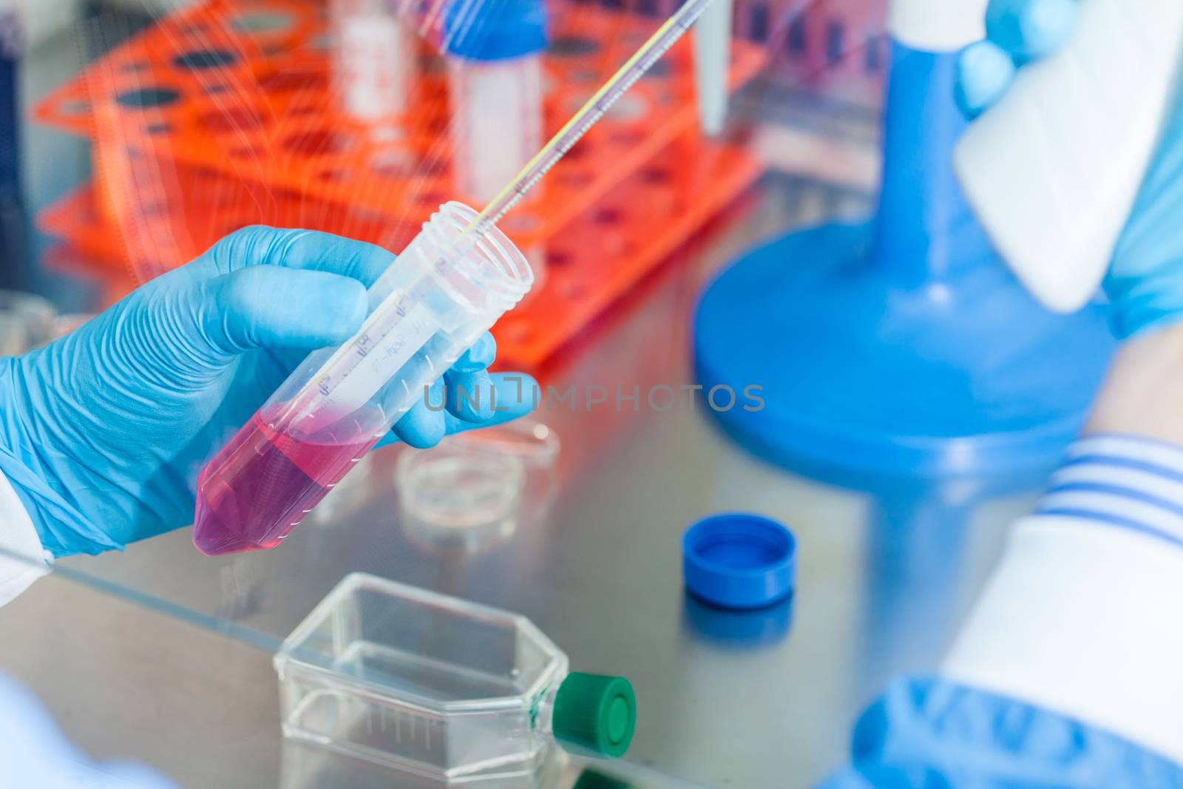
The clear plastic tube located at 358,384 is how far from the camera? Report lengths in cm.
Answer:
Estimated at 55.4 centimetres.
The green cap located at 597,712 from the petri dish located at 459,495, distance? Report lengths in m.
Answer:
Looks like 0.143 metres.
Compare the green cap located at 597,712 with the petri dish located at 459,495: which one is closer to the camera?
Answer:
The green cap, I think.
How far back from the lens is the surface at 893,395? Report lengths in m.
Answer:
Looks like 0.710 metres.
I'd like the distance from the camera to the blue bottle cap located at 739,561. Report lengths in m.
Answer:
Approximately 0.665 metres.
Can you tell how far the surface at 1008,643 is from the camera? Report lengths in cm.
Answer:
Close to 50.8 centimetres.
